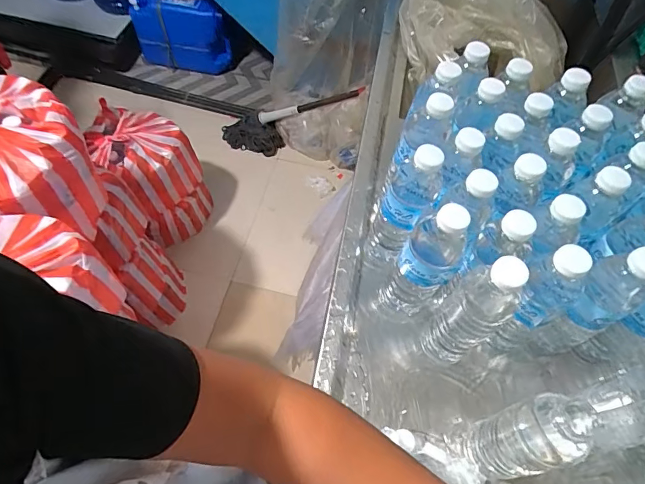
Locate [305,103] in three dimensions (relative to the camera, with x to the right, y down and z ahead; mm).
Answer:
(-75, -599, 1844)

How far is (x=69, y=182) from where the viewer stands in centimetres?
81.7

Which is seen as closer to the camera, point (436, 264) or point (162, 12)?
point (436, 264)

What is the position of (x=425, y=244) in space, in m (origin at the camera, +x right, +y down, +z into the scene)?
(0.107, 0.003, 0.441)

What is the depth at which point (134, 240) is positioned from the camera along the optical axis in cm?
110.8

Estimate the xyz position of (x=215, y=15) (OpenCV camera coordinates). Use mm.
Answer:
(-482, -1023, 1919)

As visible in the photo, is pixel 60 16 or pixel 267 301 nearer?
pixel 267 301

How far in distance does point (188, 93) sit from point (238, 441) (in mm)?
2055

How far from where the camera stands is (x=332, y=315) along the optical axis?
56.6 cm

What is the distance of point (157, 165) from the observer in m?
1.329

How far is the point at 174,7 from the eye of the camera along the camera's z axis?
197.6 centimetres

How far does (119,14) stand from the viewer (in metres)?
2.075

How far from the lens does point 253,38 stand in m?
2.043

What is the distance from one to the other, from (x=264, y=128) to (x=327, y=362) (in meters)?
1.527

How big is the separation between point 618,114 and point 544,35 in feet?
1.587

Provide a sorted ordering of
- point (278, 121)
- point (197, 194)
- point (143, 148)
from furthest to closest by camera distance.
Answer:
point (278, 121) → point (197, 194) → point (143, 148)

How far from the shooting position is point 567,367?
0.555 m

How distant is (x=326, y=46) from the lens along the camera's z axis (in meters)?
1.612

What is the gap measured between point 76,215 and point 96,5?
188.7 cm

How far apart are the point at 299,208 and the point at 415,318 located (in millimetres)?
1327

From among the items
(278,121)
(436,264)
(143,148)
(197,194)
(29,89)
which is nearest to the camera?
(436,264)

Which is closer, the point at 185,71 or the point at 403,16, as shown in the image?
the point at 403,16

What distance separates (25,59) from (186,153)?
150.2cm
